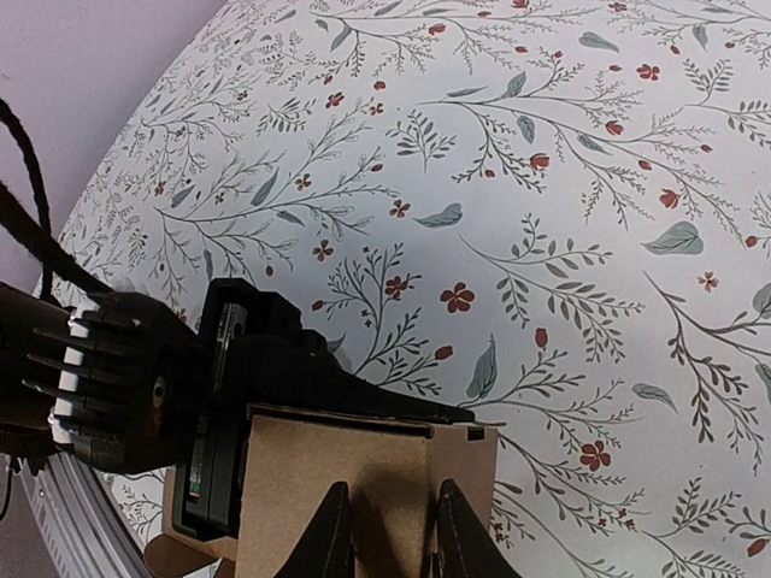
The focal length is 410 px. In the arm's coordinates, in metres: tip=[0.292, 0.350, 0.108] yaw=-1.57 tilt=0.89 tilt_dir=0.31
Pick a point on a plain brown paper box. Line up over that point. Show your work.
Plain brown paper box: pixel (394, 464)
Spot straight below the gripper: (391, 498)
Gap right in the picture ≈ 0.002 m
Gap up in the picture ≈ 0.009 m
Picture right, in the arm's axes = (cos(yaw), sin(yaw)) = (cos(-1.57), sin(-1.57)) = (0.001, -1.000)
Picture up, in the arm's axes = (-sin(yaw), cos(yaw)) = (1.000, 0.001)
Move = gap right · picture right + gap up · picture up = 0.002 · (0.001, -1.000) + 0.009 · (1.000, 0.001) = (0.009, -0.002) m
New position = tip + move = (0.292, 0.350) + (0.009, -0.002) = (0.301, 0.348) m
Length of the move = √(0.009² + (-0.002)²) = 0.009 m
Lined up to begin with (within 0.02 m)? 0.009 < 0.02, so yes
